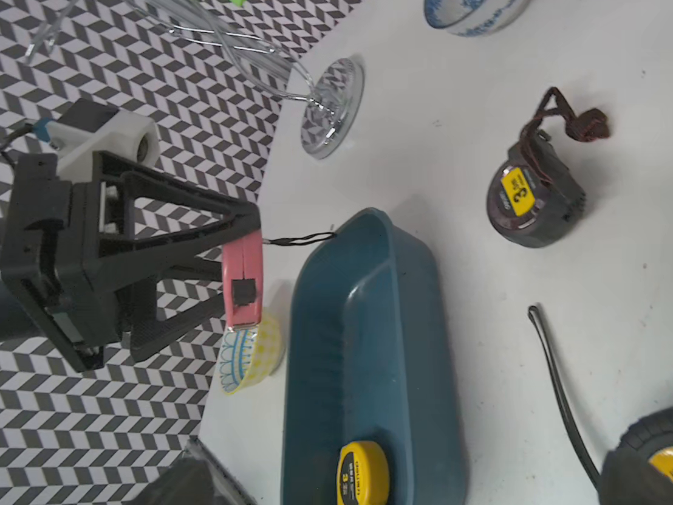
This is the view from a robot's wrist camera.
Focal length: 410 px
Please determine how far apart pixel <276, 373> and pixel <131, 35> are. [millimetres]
Around 596 mm.
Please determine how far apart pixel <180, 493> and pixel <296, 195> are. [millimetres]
Around 537 mm.
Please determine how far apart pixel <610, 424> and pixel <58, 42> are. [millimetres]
Around 835 mm.
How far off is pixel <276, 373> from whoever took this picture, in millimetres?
Around 524 mm.
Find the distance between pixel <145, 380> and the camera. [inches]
Around 28.7 in.
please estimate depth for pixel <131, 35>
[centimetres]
Around 72.2 cm.
